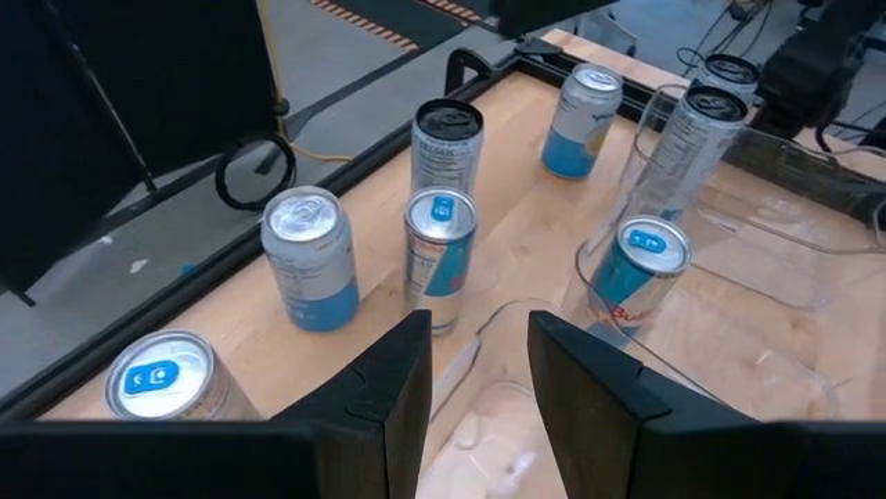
### in the photo, which way should the gripper shift sideways to get out of the way of the black-topped can at (447, 124)?
Right.

### How should the blue aluminium can at (591, 85) be displaced, using the camera's left/right, up/down and forward/back directions, so that it sits where the soda can at (306, 226) is?
25.1 cm to the left, 15.8 cm down, 15.6 cm back.

### To put the black-topped can at (447, 124) at the soda can at (306, 226), which way in the frame must it move? Answer with up or down.
Down.

### Suppose the gripper extends 11 cm forward. Do the fingertips end up short of the point level with the black-topped can at (447, 124)?
Yep.

